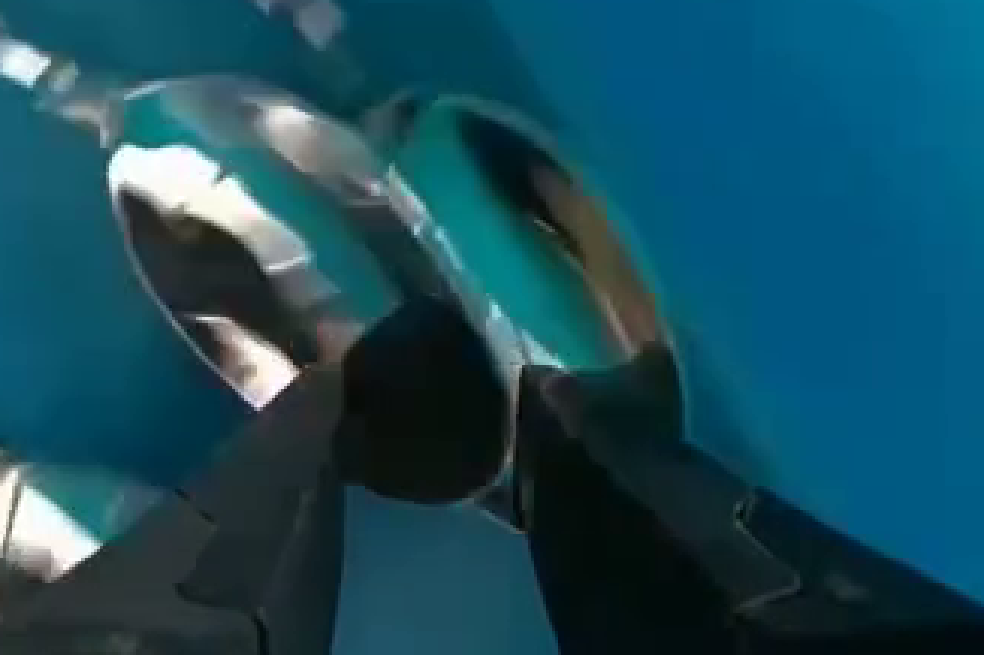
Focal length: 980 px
Operator: What up/down adjustment of the end effector, in its own frame, centers it on the orange-handled spoons at (532, 239)?
Robot: 1.8 centimeters up.
Operator: What is the remaining forward travel for the fingers to reach the orange-handled spoons at (532, 239)?
Robot: 0.7 centimeters.
Operator: I need to line up with the orange-handled spoons at (532, 239). How far sideways?
Robot: It's 0.9 centimeters to the right.
